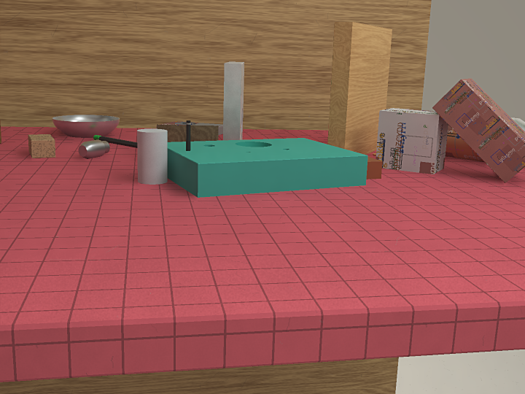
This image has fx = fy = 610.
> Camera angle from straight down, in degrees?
77°
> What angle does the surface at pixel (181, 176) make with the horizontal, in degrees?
90°
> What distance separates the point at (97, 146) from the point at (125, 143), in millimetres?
104 mm
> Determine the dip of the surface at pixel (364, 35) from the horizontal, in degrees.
90°
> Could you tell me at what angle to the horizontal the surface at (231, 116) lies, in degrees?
90°
